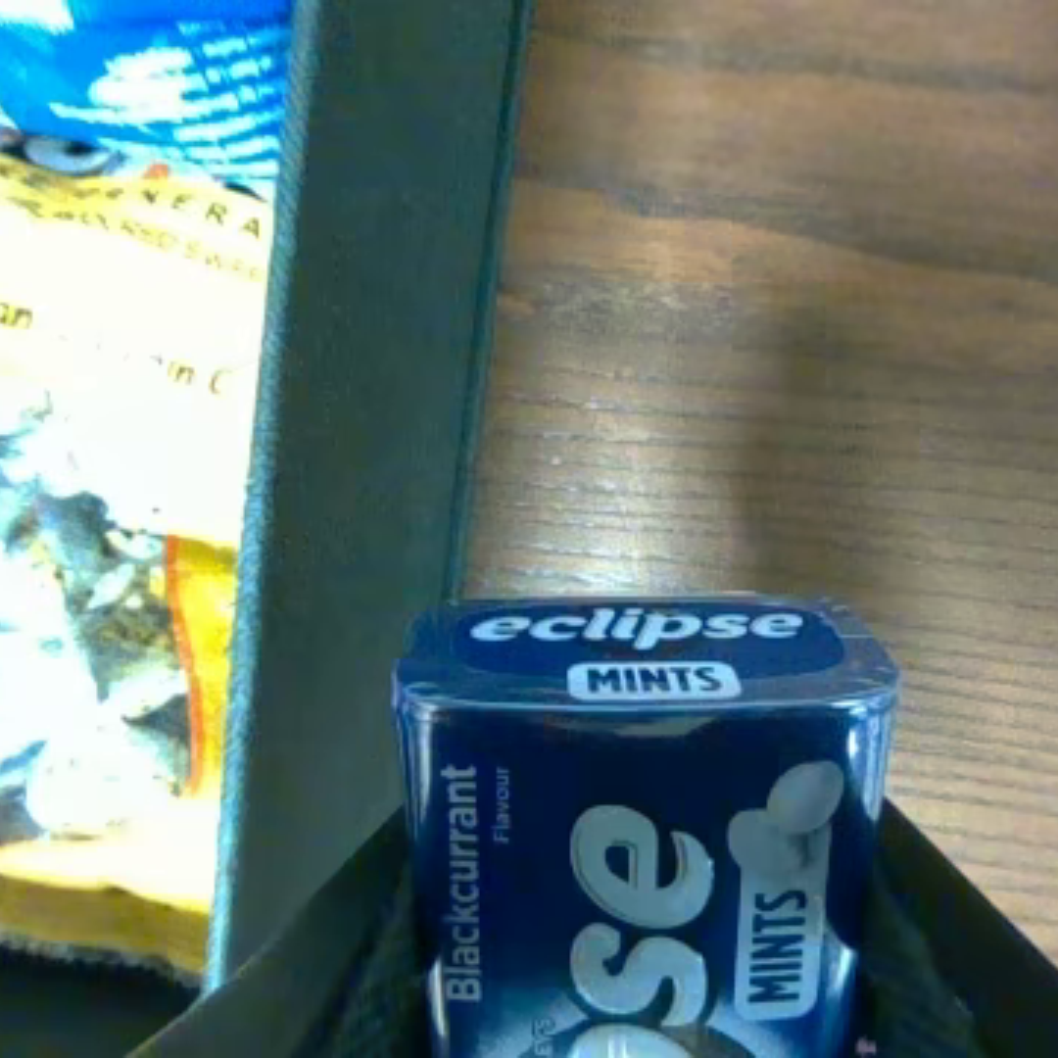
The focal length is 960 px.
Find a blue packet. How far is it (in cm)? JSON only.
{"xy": [648, 736], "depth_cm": 6.9}
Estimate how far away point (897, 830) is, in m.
0.08
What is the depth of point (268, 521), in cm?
9.8
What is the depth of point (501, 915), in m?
0.07
